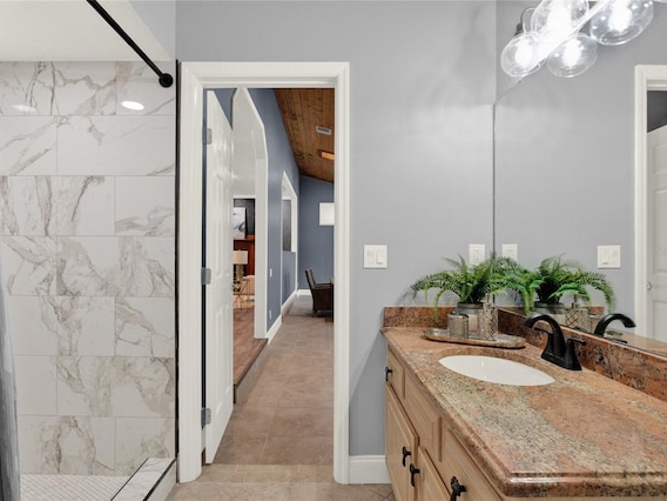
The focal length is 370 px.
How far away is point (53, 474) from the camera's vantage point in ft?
6.32

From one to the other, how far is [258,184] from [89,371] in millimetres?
3261

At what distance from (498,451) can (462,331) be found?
965 millimetres

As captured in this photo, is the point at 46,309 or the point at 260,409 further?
the point at 260,409

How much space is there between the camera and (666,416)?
2.99ft

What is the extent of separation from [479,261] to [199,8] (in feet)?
6.43

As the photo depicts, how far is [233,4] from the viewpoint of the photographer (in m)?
1.92

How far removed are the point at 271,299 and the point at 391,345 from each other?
3.71 metres

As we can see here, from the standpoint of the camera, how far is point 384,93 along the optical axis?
6.41 feet

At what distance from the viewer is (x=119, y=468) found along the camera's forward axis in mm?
1941

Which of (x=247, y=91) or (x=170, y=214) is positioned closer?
(x=170, y=214)

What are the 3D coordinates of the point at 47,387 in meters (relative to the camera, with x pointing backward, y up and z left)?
(-1.91, -0.71, 1.49)

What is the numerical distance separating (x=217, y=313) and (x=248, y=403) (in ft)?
3.38

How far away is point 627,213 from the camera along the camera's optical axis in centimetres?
120

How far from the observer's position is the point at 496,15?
197 centimetres

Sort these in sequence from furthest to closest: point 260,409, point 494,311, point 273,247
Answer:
point 273,247
point 260,409
point 494,311

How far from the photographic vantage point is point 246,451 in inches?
87.8

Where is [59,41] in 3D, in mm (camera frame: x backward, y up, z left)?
(-1694, 963, 1269)

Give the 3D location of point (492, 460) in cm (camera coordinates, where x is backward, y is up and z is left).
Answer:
(-69, -38, -29)

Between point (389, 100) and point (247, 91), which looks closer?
point (389, 100)

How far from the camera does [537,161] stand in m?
1.73

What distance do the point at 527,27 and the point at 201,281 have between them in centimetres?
203

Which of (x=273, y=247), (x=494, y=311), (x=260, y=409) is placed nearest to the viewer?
(x=494, y=311)
